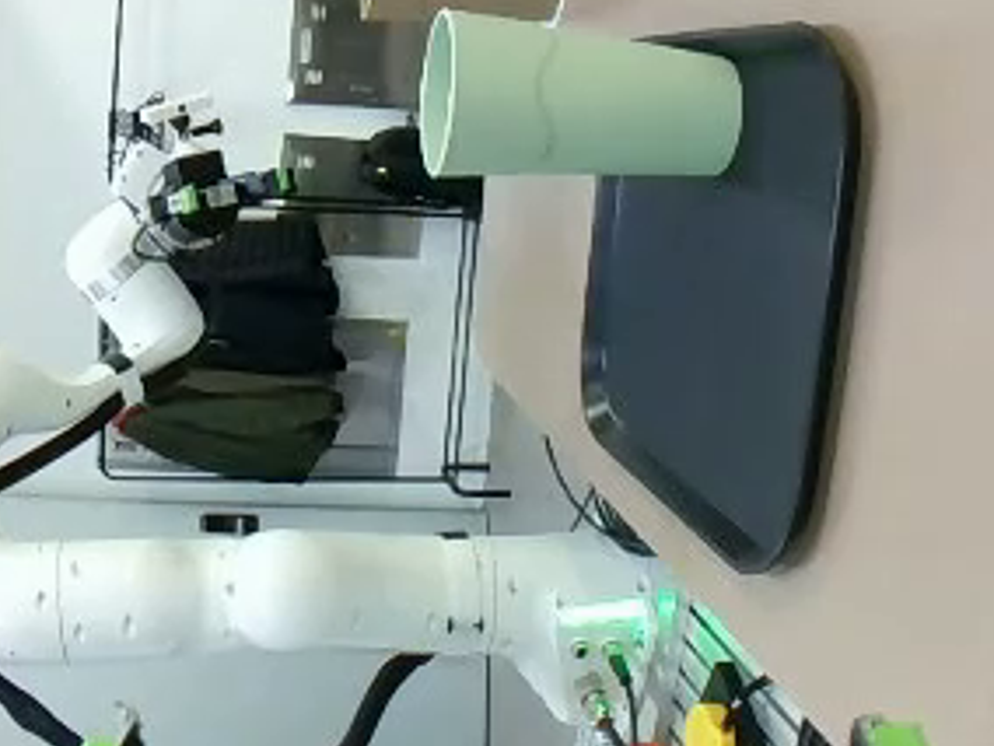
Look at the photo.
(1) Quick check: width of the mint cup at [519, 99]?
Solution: 72 millimeters
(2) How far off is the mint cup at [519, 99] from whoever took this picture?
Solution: 604 millimeters
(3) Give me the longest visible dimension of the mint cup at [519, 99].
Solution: 167 millimeters
